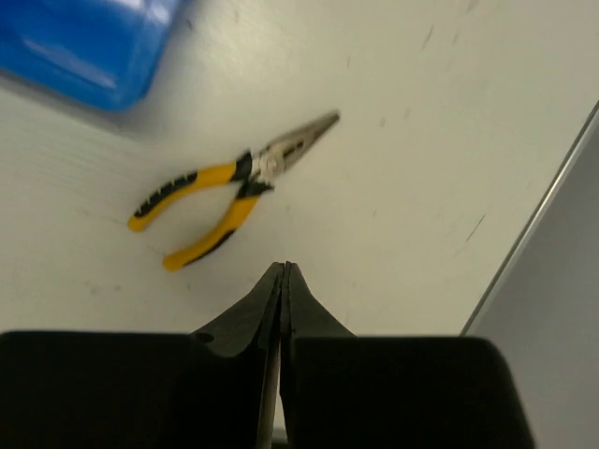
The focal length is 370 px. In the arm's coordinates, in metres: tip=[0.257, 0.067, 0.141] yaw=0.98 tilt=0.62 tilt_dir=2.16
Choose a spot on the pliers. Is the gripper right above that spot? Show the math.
Pliers: at (256, 170)
Going straight down, the gripper lands at: (246, 200)
Offset right in the picture ≈ 0.008 m
Offset up in the picture ≈ 0.020 m
Picture right, in the arm's axes = (cos(yaw), sin(yaw)) = (cos(0.98), sin(0.98)) = (0.557, 0.830)
Picture up, in the arm's axes = (-sin(yaw), cos(yaw)) = (-0.830, 0.557)
Move = offset right × picture right + offset up × picture up = 0.008 × (0.557, 0.830) + 0.020 × (-0.830, 0.557) = (-0.012, 0.018) m
New position = tip + move = (0.257, 0.067) + (-0.012, 0.018) = (0.245, 0.085) m
Length of the move = √((-0.012)² + 0.018²) = 0.022 m
Lined up (within 0.02 m)? 0.022 ≥ 0.02, so no
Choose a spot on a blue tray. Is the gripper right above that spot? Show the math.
Blue tray: at (94, 50)
Going straight down, the gripper lands at: (246, 200)
Offset right in the picture ≈ -0.085 m
Offset up in the picture ≈ 0.094 m
Picture right, in the arm's axes = (cos(yaw), sin(yaw)) = (cos(0.98), sin(0.98)) = (0.557, 0.830)
Picture up, in the arm's axes = (-sin(yaw), cos(yaw)) = (-0.830, 0.557)
Move = offset right × picture right + offset up × picture up = -0.085 × (0.557, 0.830) + 0.094 × (-0.830, 0.557) = (-0.125, -0.018) m
New position = tip + move = (0.257, 0.067) + (-0.125, -0.018) = (0.132, 0.049) m
Length of the move = √((-0.125)² + (-0.018)²) = 0.126 m
Lined up (within 0.02 m)? 0.126 ≥ 0.02, so no
